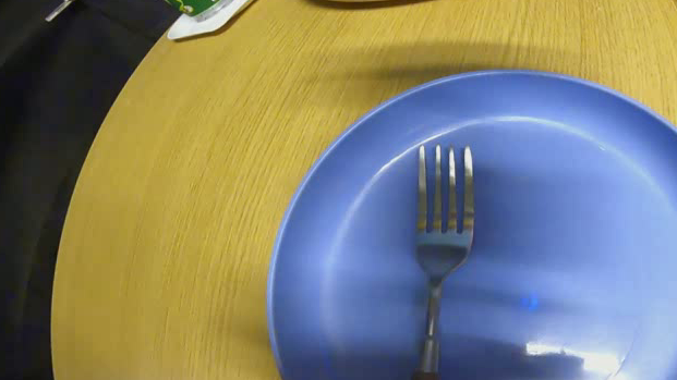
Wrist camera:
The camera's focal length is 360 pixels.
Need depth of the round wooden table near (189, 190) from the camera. Approx. 231mm
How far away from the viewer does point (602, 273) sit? Approx. 107mm
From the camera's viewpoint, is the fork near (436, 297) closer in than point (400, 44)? Yes
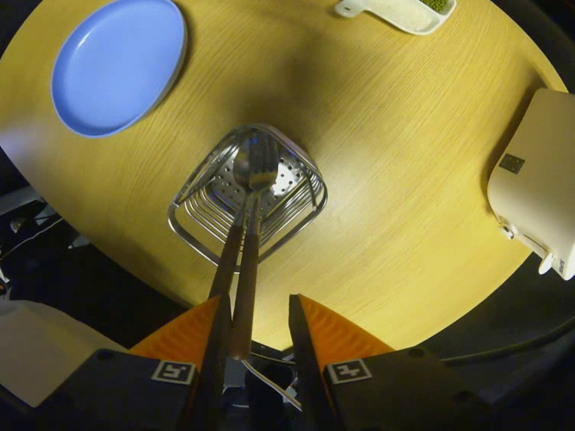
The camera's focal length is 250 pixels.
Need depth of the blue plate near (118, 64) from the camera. Approx. 181mm
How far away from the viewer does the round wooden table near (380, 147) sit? Approx. 229mm
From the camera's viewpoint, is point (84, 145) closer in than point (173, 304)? Yes
